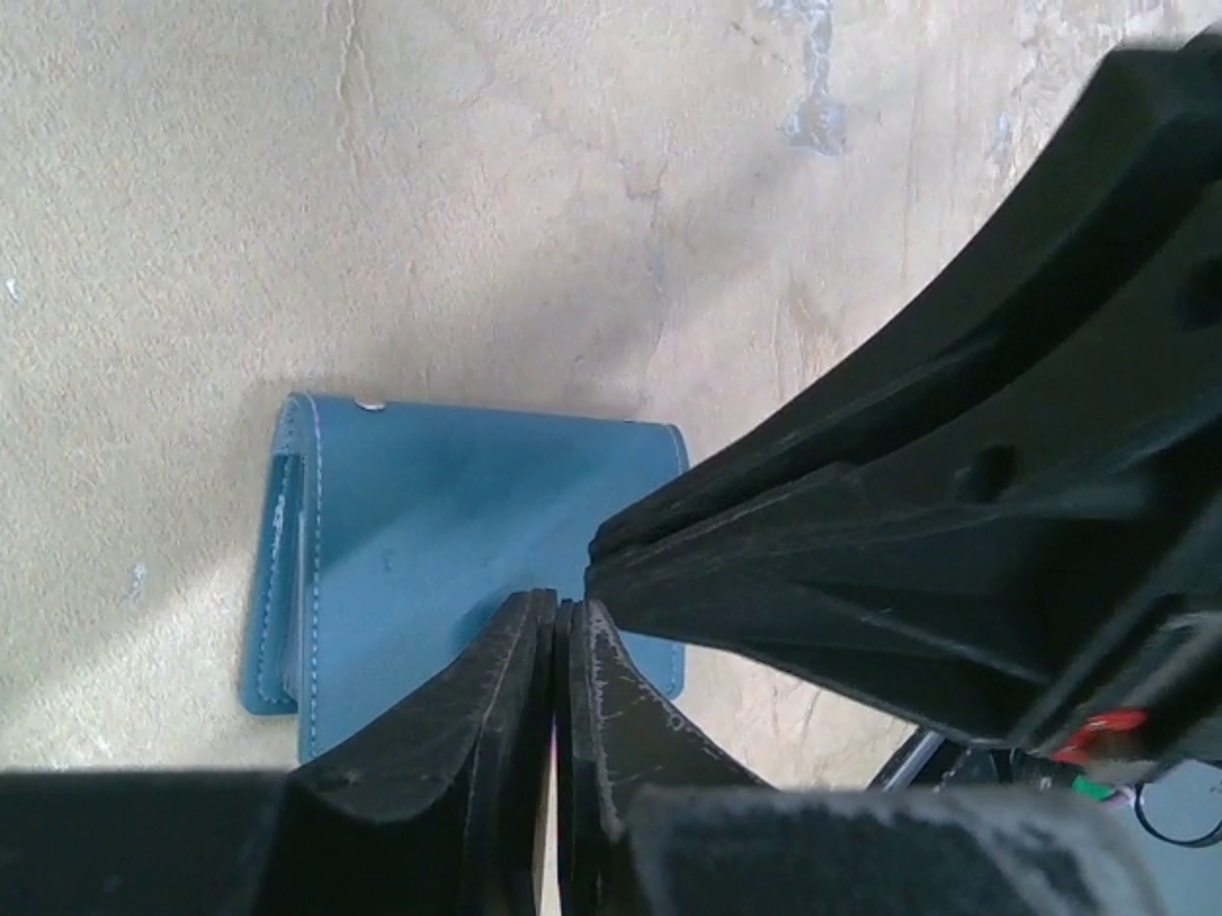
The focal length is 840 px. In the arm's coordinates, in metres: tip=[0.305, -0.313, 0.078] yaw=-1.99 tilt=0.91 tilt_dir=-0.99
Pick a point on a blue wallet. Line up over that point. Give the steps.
Blue wallet: at (435, 507)
Spot straight below the gripper: (428, 557)
Error right in the picture ≈ 0.003 m
Error up in the picture ≈ 0.011 m
Picture right, in the arm's axes = (cos(yaw), sin(yaw)) = (cos(-1.99), sin(-1.99)) = (-0.407, -0.913)
Picture up, in the arm's axes = (-sin(yaw), cos(yaw)) = (0.913, -0.407)
Move = error right * picture right + error up * picture up = 0.003 * (-0.407, -0.913) + 0.011 * (0.913, -0.407) = (0.009, -0.007) m
Goal = tip + move = (0.305, -0.313) + (0.009, -0.007) = (0.314, -0.320) m
Length of the move = sqrt(0.009^2 + (-0.007)^2) = 0.011 m
Lined up already (within 0.02 m)? 0.011 < 0.02, so yes
